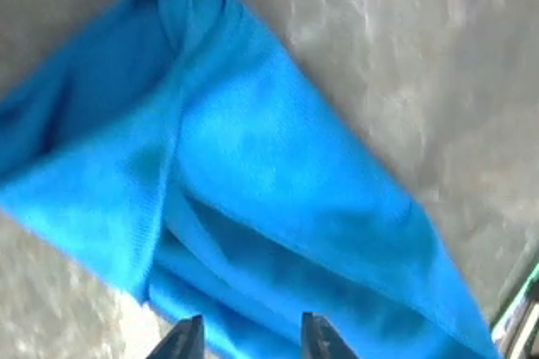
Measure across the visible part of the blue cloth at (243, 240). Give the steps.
Real span: about 8.8 cm
Opposite edges: (167, 317), (351, 133)
Apparent span = sqrt((351 - 167)^2 + (317 - 133)^2) = 260 px
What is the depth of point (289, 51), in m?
0.20
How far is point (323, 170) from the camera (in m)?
0.22
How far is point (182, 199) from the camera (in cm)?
20.1
